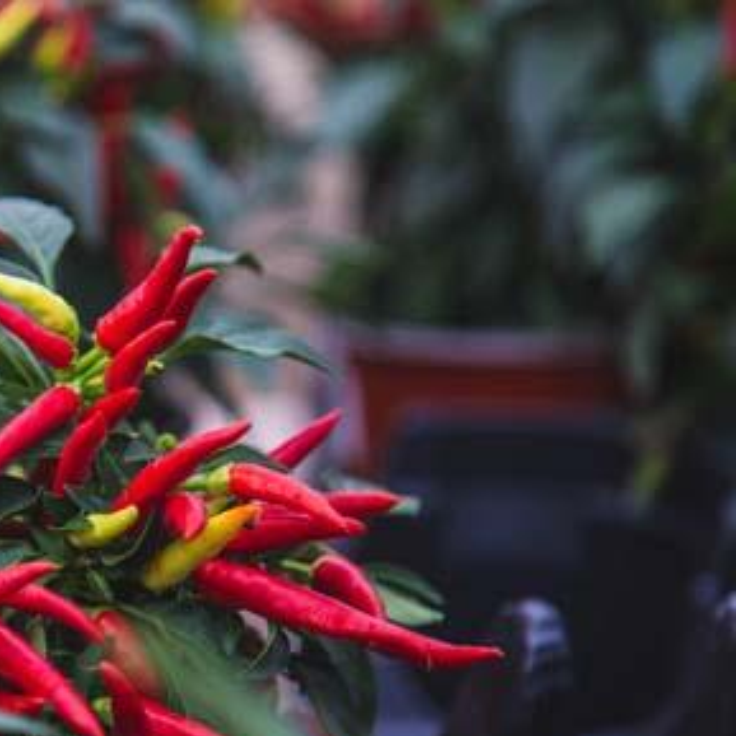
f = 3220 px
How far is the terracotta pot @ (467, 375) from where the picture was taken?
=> 62.2 in
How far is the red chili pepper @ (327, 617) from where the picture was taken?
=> 27.1 in
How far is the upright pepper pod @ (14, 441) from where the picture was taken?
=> 27.2 in
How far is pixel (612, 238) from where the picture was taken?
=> 56.0 in
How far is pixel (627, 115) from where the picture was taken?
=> 58.5 in
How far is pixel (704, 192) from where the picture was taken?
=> 57.7 in
